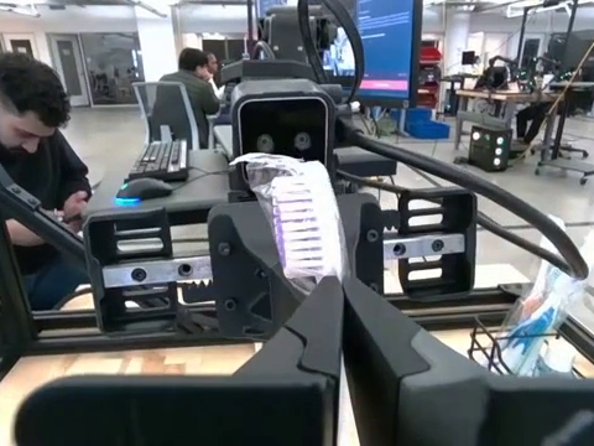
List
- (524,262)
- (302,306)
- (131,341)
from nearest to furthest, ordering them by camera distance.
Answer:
(302,306), (131,341), (524,262)

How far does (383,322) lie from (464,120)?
540.1cm

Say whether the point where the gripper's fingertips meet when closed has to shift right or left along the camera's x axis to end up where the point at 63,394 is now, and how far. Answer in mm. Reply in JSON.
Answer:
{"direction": "left", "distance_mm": 32}

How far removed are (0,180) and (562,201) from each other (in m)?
4.203

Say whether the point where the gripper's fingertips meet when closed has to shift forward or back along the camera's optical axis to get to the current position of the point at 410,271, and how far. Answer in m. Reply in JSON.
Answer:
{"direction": "forward", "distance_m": 0.104}

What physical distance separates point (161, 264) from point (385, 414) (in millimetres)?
141

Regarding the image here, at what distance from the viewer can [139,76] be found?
4.691 meters

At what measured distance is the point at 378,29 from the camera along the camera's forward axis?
79.2 cm

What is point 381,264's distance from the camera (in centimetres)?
18.5

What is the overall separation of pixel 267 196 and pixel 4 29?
5706 mm

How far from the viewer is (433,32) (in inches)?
188.81

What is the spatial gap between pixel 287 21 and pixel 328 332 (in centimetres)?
38.0

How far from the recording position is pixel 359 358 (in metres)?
0.080

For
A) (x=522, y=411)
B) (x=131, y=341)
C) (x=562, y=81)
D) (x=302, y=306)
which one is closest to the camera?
(x=522, y=411)

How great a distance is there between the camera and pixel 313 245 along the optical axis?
0.112m

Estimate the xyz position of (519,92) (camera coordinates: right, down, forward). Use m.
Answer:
(2.334, -1.372, 4.157)

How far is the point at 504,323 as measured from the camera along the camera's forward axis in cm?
39.0

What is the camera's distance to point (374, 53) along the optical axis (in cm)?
81.7

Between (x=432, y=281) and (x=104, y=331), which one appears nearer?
(x=104, y=331)

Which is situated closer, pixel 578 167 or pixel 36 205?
pixel 36 205

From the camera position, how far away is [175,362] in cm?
50.3

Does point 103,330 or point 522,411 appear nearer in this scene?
point 522,411

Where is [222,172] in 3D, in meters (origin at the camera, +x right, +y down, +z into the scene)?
(-0.195, -0.131, 1.053)

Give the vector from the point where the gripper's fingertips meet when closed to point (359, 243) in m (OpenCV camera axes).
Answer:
(0.016, -0.010, 0.072)

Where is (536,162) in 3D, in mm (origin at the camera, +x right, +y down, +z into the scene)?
(2864, -718, 4730)

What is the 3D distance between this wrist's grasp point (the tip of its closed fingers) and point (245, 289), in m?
0.075

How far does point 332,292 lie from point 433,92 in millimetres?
5560
